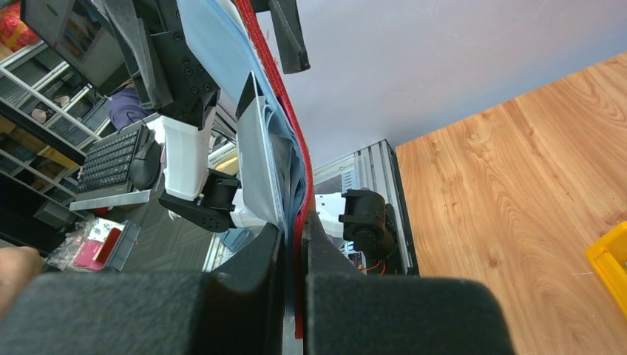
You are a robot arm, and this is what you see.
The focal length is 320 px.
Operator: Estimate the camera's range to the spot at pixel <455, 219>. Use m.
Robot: 0.568 meters
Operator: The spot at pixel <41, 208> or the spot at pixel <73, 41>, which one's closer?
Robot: the spot at pixel <73, 41>
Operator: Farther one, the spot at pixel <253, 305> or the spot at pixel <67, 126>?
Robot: the spot at pixel <67, 126>
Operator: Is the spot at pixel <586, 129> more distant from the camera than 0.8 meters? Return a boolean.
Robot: false
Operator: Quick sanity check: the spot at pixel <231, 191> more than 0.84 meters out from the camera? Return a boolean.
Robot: false
